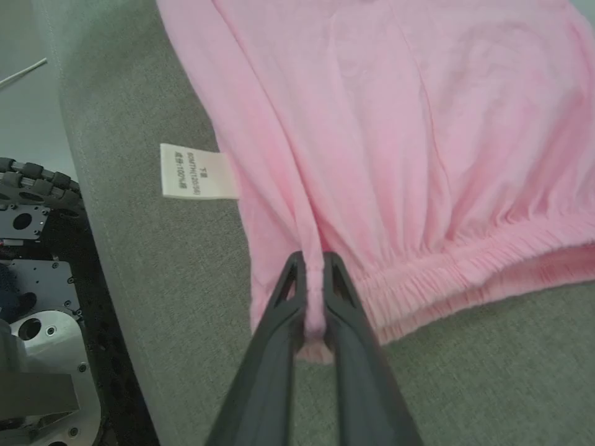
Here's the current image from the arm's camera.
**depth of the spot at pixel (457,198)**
14.4 centimetres

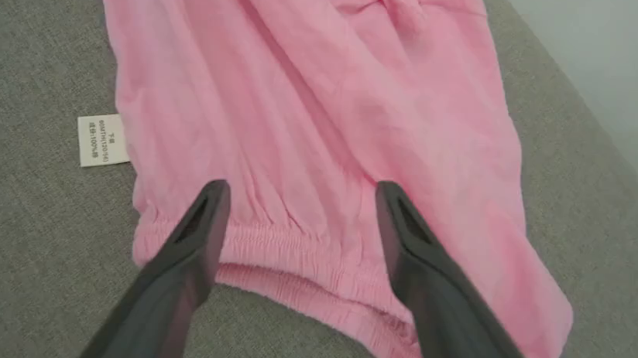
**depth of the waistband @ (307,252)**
19.9 centimetres

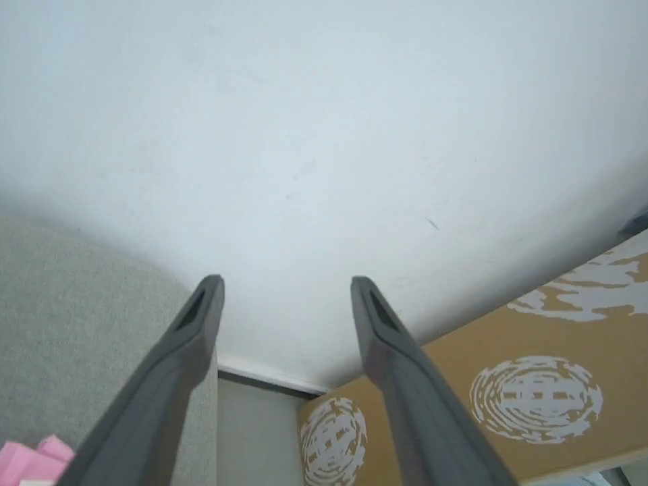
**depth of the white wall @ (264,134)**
34.3 centimetres

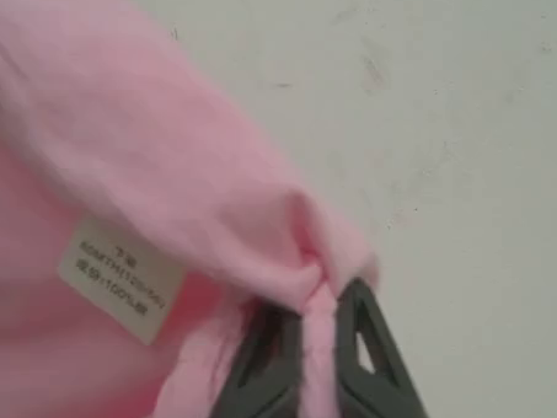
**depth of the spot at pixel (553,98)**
29.3 centimetres

